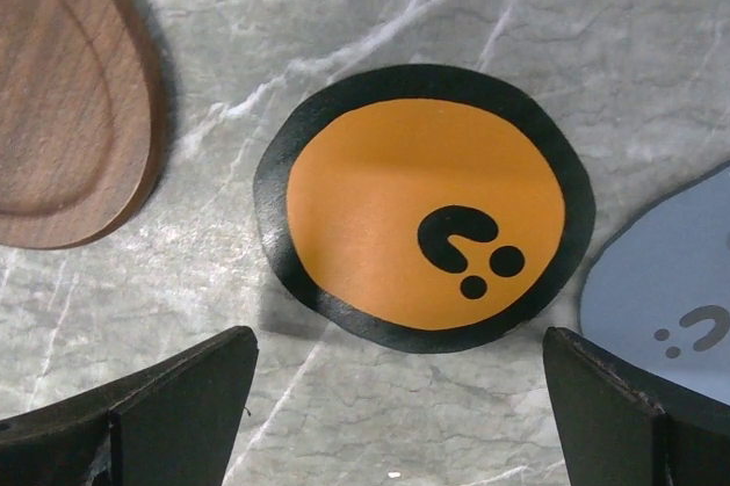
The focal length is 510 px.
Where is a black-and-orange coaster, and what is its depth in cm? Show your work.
Location: (427, 207)
Edges: (287, 120), (560, 288)
Apparent span = √((560 − 287)² + (288 − 120)²) = 321 px
True span ≈ 8.8 cm
Distance from the camera = focal length × true span ÷ apparent span = 510 × 8.8 ÷ 321 = 14.0 cm
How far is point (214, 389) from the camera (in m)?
0.120
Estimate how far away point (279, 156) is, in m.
0.134
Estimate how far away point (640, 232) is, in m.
0.137
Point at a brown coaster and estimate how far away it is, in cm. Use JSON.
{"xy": [41, 101], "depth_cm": 12.7}
